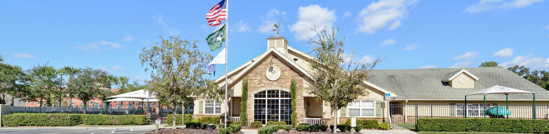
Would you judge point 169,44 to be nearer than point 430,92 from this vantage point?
Yes

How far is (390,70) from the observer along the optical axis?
104 feet

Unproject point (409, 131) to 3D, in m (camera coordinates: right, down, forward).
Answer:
(6.94, 3.31, 19.22)

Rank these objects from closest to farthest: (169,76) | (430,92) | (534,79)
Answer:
(169,76) < (430,92) < (534,79)

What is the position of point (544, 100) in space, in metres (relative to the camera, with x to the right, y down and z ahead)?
(17.71, 2.21, 24.44)

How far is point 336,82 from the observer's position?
52.5 ft

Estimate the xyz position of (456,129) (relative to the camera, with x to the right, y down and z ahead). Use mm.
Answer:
(9180, 3152, 18828)

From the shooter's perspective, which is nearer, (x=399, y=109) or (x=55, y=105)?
(x=399, y=109)

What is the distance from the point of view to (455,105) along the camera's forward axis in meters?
25.3

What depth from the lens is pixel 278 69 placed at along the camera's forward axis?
20953 millimetres

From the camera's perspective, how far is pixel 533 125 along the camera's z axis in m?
18.3

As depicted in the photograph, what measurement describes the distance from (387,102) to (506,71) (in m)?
14.4

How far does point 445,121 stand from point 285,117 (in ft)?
27.2

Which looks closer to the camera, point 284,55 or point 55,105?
point 284,55

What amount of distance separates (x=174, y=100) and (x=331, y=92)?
690 cm

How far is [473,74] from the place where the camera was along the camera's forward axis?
1147 inches

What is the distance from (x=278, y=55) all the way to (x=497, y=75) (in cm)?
1855

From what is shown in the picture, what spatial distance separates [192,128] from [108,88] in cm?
3042

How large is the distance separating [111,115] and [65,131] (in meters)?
4.88

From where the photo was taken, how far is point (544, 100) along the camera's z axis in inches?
957

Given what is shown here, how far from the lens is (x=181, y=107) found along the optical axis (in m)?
17.9

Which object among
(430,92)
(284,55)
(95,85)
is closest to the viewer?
(284,55)

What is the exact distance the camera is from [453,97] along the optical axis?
25812 millimetres
